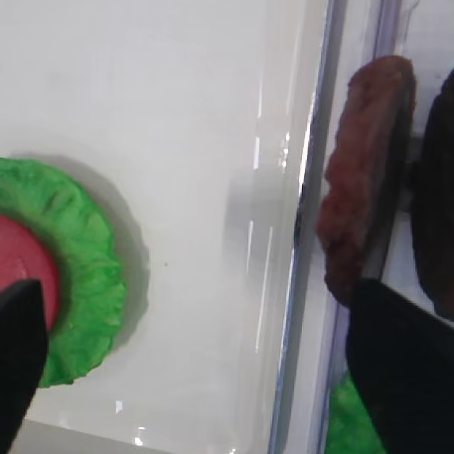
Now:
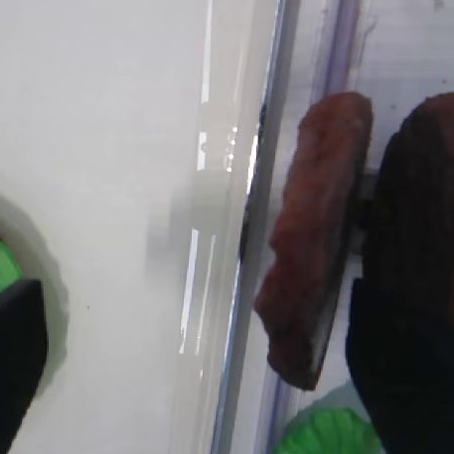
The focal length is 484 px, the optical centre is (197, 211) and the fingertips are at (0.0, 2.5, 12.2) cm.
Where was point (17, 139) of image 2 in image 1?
[107, 121]
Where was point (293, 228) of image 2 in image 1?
[344, 161]
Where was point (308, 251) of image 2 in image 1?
[357, 178]
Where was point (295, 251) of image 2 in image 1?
[346, 179]
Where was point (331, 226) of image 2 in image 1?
[376, 157]
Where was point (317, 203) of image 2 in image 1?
[363, 140]
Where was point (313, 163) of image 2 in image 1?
[360, 109]
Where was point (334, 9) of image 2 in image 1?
out of view
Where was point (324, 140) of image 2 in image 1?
[369, 90]
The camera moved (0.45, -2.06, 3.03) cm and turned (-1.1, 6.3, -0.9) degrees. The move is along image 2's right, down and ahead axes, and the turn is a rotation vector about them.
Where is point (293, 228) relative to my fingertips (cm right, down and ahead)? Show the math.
In image 1: (344, 161)
Lens distortion: small
With the camera's turn undone = (344, 161) rotated by (1.1, -6.3, 0.9) degrees = (289, 155)
Shift in y = 155 - 228 = -73 px
Pixels from centre = 155 - 211 = -56 px
Depth = (focal length × move down - pixels from centre × move ahead) / shift = (484 × (-2.06) - (-56) × 3.03) / (-73) = (-997.04 - (-169.68)) / (-73) = -827.36 / (-73) = 11.3 cm
Right of the camera = (x - centre x) × depth / focal length = (293 - 197) × 11.3 / 484 = 2.2 cm
Down from the camera = (y - centre y) × depth / focal length = (228 - 211) × 11.3 / 484 = 0.4 cm
Offset = (right, down, depth) - fingertips = (2.2, 0.4, 11.3) - (0.0, 2.5, 12.2) = (2.2, -2.1, -0.9) cm
If I closed now, would that point be between the fingertips? no
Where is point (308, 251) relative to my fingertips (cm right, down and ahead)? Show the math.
In image 1: (357, 178)
Lens distortion: small
With the camera's turn undone = (357, 178) rotated by (1.1, -6.3, 0.9) degrees = (301, 172)
Shift in y = 172 - 251 = -79 px
Pixels from centre = 172 - 211 = -39 px
Depth = (focal length × move down - pixels from centre × move ahead) / shift = (484 × (-2.06) - (-39) × 3.03) / (-79) = (-997.04 - (-118.17)) / (-79) = -878.87 / (-79) = 11.1 cm
Right of the camera = (x - centre x) × depth / focal length = (308 - 197) × 11.1 / 484 = 2.5 cm
Down from the camera = (y - centre y) × depth / focal length = (251 - 211) × 11.1 / 484 = 0.9 cm
Offset = (right, down, depth) - fingertips = (2.5, 0.9, 11.1) - (0.0, 2.5, 12.2) = (2.5, -1.6, -1.1) cm
If I closed now, would that point be between the fingertips? no
